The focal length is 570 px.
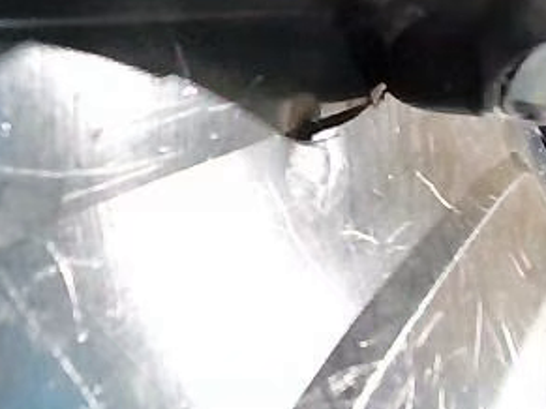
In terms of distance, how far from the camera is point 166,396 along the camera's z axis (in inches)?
3.40

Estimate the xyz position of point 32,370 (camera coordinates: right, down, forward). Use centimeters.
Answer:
(-3.1, 2.1, 7.1)

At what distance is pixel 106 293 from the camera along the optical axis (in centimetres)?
8.3

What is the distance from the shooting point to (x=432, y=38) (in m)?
0.101

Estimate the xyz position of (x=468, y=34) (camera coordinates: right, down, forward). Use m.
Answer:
(0.030, -0.027, 0.092)

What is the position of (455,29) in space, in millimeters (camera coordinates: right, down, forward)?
(29, -28, 94)

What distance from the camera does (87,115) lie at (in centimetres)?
8.4

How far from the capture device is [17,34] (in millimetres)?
79

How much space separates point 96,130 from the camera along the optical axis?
84 millimetres

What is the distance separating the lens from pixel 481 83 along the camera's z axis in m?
0.098

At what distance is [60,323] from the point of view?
0.077 m

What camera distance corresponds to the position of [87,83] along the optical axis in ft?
0.276
